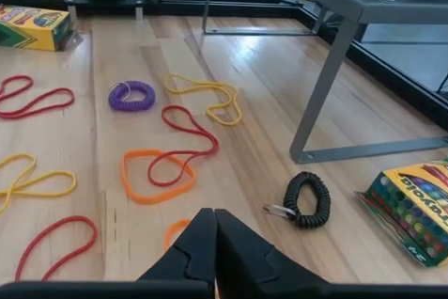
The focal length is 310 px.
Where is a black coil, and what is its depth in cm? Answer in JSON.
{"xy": [307, 222], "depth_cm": 22.1}
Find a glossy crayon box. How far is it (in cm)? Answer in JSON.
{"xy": [432, 196], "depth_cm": 22.7}
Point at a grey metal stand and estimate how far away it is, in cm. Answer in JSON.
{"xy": [367, 150], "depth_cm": 30.4}
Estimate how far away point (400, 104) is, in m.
0.38
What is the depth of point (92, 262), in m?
0.19
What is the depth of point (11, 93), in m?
0.31
